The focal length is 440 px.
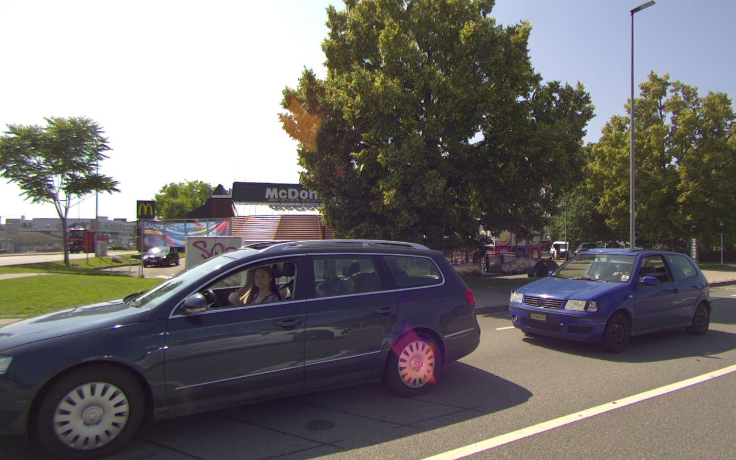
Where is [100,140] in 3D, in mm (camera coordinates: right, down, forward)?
(-17473, -5627, 28840)

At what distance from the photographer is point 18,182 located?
2719cm

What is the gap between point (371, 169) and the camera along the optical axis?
1346 centimetres

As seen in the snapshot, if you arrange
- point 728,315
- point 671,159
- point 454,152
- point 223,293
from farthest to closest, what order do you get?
point 671,159 → point 454,152 → point 728,315 → point 223,293

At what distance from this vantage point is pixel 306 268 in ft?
13.1

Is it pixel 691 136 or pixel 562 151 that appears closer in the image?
pixel 562 151

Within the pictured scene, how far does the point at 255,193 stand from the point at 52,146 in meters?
11.5

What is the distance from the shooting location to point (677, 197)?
23848 mm

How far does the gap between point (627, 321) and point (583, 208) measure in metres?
33.4

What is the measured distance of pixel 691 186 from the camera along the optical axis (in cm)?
2332

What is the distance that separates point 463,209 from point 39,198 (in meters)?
26.9

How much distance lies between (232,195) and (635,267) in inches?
960

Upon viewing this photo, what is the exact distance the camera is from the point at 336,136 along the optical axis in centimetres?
1489

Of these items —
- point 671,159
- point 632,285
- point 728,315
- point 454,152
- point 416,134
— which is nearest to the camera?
point 632,285

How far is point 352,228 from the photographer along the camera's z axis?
1661 centimetres

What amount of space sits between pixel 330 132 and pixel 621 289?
11448mm

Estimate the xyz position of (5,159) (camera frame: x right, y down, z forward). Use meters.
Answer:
(-21.13, -3.96, 25.71)

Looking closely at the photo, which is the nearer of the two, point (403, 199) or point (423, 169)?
point (403, 199)

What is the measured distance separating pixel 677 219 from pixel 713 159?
4.74 m

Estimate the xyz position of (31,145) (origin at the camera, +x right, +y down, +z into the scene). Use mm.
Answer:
(-18920, -4565, 24835)

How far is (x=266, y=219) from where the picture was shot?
23.4 meters

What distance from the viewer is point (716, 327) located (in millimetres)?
7502

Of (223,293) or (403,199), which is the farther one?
(403,199)
